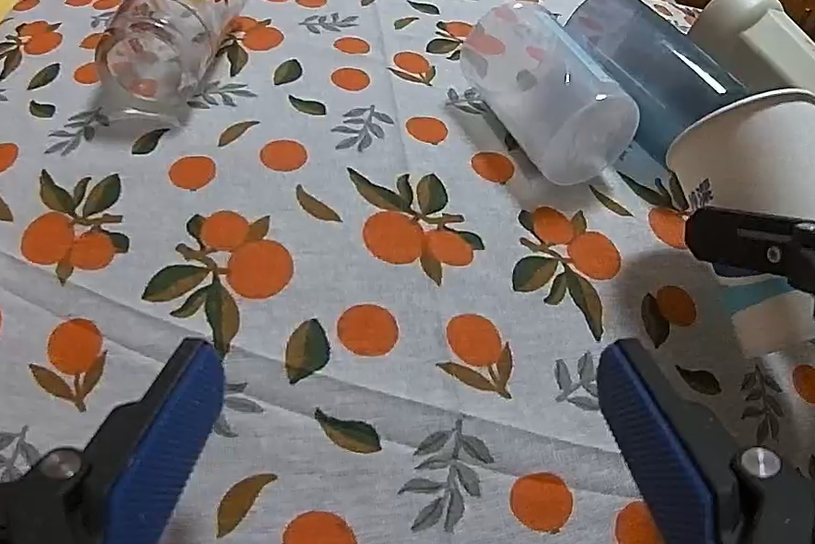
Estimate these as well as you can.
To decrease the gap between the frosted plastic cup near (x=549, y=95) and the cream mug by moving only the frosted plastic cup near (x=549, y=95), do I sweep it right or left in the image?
right
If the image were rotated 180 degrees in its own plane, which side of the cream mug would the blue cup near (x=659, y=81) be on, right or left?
right
